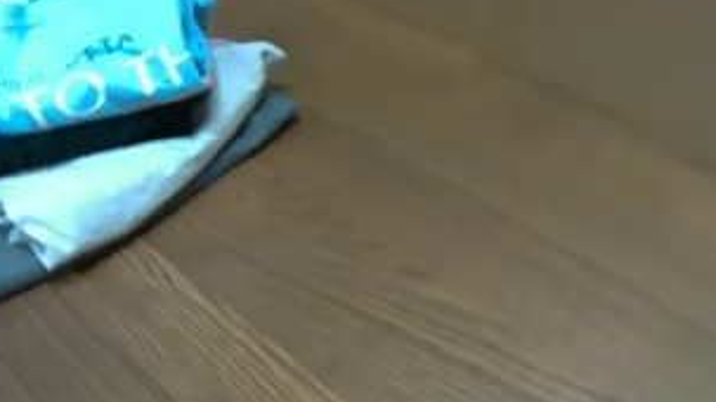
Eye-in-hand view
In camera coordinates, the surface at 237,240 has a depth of 65.5 centimetres.
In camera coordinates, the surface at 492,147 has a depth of 69.8 centimetres.
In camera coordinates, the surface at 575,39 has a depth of 68.1 centimetres.
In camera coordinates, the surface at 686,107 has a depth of 62.4 centimetres.
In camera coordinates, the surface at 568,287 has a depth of 56.5 centimetres.
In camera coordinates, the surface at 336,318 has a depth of 57.9 centimetres.
